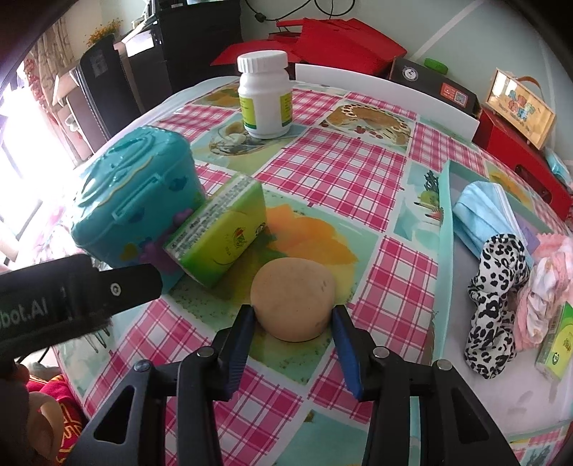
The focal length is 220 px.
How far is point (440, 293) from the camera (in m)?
0.11
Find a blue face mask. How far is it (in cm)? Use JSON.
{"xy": [472, 219], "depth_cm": 12.6}
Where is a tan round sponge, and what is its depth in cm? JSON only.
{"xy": [291, 290], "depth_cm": 11.5}
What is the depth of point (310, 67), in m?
0.35
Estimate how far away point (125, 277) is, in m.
0.07
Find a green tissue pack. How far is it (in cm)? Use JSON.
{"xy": [215, 235], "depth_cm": 10.9}
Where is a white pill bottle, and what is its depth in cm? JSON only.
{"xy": [265, 88], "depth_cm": 17.4}
